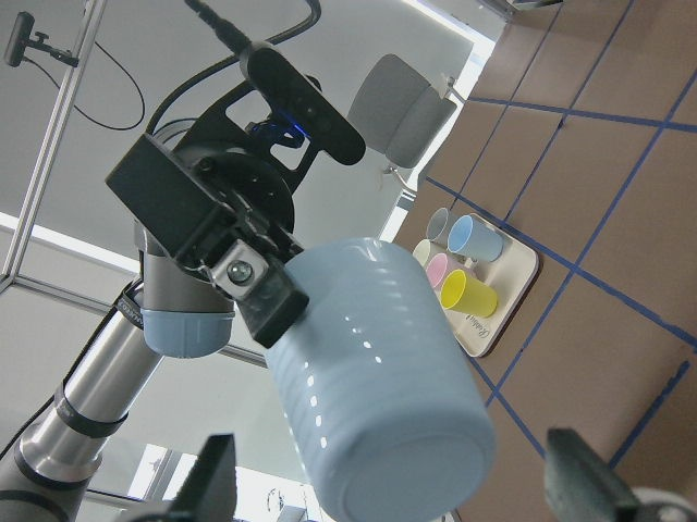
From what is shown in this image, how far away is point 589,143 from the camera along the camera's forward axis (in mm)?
860

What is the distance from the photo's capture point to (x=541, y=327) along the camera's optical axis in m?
0.803

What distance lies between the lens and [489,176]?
1123mm

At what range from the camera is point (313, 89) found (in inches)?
11.05

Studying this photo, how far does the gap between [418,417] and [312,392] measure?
0.126 feet

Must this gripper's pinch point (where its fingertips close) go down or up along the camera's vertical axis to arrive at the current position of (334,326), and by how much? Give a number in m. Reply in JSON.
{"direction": "up", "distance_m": 0.033}

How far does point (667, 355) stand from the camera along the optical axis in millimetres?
596

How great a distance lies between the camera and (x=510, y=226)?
98.3 cm

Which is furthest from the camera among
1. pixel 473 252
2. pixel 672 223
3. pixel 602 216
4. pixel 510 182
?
pixel 510 182

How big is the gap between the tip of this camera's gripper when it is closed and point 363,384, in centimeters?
2.2

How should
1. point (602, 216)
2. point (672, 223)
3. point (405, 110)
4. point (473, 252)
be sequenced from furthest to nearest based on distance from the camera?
point (405, 110) → point (473, 252) → point (602, 216) → point (672, 223)

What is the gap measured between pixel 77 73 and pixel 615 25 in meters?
1.167

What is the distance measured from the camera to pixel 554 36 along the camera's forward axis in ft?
3.586

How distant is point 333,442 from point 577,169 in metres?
0.827

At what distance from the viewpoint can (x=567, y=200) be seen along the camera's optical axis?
2.816 ft

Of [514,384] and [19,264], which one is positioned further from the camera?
[19,264]

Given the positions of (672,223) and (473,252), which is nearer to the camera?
(672,223)

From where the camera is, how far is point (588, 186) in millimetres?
823

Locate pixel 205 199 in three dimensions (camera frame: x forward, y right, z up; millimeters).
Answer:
(195, -56, 24)

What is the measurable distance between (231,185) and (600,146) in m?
0.749

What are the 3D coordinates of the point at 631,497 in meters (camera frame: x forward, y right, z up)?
(0.111, 0.062, -0.052)

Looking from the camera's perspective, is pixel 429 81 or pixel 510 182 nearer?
pixel 510 182

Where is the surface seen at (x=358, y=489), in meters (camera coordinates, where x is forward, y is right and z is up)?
(0.183, 0.003, -0.083)

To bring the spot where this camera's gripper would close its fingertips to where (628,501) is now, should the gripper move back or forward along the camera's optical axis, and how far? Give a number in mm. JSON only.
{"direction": "back", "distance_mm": 51}

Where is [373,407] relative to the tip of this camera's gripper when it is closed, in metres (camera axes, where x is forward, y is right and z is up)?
(0.009, -0.004, 0.009)

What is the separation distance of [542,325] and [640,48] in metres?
0.486

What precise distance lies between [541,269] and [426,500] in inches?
28.25
